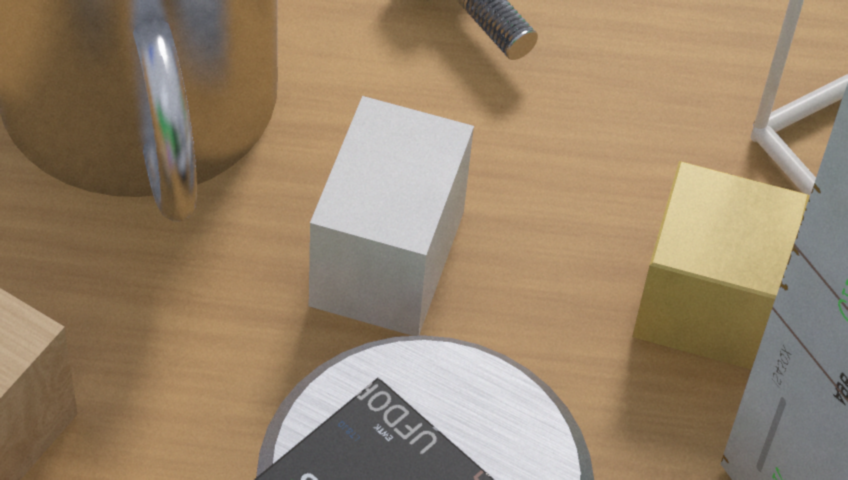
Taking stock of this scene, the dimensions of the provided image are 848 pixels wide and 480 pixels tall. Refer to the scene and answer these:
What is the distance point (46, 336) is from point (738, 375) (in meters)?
0.192

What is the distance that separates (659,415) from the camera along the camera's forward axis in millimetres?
595

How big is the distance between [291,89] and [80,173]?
72mm

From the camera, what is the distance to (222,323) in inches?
23.81

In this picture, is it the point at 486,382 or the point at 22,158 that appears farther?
the point at 22,158

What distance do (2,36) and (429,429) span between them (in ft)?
0.817

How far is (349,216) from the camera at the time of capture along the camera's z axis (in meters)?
0.579

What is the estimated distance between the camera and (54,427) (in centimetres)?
57.6

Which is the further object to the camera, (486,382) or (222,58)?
(222,58)

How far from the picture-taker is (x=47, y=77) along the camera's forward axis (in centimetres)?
59.1

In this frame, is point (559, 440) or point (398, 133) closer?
point (559, 440)

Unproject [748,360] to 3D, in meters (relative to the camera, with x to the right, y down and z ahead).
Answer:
(0.090, 0.033, 0.601)

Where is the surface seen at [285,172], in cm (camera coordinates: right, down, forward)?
(-4.1, -2.0, 63.6)

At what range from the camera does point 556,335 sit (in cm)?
60.8

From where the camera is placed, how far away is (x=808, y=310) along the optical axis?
507 millimetres

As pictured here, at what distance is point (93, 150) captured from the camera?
0.612 m

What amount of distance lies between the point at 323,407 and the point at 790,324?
0.393 feet
